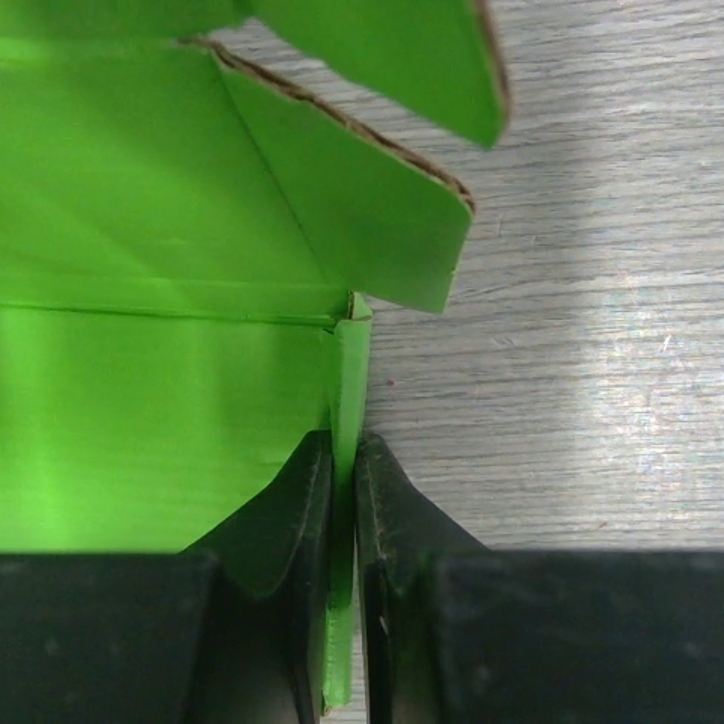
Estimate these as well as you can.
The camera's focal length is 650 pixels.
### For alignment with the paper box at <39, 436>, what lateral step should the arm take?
Left by 74 mm

